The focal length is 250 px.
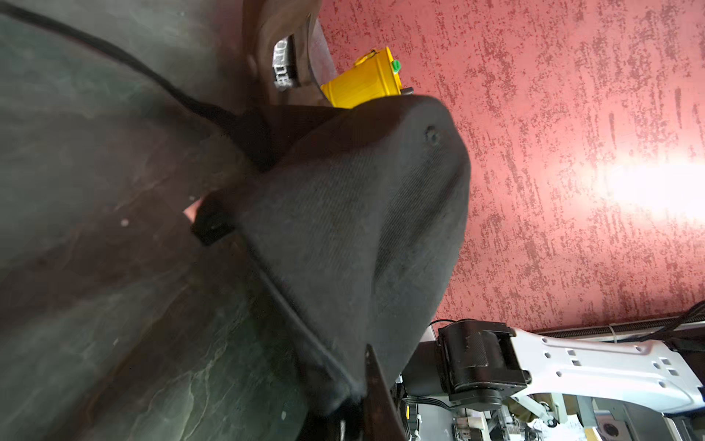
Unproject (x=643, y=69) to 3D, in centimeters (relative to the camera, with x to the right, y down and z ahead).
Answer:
(50.1, -23.8, 42.1)

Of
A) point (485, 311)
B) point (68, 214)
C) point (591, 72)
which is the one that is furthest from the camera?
point (485, 311)

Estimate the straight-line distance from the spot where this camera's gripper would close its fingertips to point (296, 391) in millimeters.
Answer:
119

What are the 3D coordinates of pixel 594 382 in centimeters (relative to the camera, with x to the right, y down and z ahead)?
(27.3, 17.0, 27.5)

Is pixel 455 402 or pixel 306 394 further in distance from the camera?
pixel 455 402

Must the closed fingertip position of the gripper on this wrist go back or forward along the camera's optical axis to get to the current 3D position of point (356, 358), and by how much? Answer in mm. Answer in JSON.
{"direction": "back", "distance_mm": 22}

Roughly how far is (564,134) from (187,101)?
0.61 m

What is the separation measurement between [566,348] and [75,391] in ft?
1.37

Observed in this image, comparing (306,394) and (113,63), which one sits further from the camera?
(113,63)

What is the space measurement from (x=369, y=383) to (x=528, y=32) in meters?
0.61

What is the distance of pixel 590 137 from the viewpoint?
467mm

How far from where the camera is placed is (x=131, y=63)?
13.8 cm

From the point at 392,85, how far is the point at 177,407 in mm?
375

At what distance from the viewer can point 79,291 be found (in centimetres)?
9.6

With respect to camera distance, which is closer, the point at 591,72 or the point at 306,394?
the point at 306,394

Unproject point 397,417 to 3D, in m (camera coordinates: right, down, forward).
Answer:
(0.012, 0.047, 0.062)

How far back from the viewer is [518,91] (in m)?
0.48

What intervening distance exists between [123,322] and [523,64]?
0.64 metres

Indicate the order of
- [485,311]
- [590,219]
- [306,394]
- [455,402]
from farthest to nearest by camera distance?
[485,311], [590,219], [455,402], [306,394]

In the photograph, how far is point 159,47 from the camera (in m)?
0.16

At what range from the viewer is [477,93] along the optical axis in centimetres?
49.9

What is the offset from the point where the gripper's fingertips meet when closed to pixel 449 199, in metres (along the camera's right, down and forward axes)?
(0.053, -0.060, 0.037)

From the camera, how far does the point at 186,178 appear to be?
0.15 meters

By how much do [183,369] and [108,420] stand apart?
2.9cm

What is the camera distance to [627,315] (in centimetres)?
53.7

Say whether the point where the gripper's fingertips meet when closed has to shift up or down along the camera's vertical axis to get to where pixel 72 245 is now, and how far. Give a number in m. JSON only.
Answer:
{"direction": "up", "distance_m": 0.041}

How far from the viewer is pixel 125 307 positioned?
10.7 centimetres
